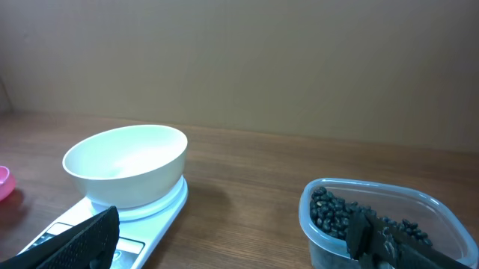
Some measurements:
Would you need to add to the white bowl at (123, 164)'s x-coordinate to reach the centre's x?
yes

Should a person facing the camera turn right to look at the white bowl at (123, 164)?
yes

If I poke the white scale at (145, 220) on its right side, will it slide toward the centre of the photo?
no

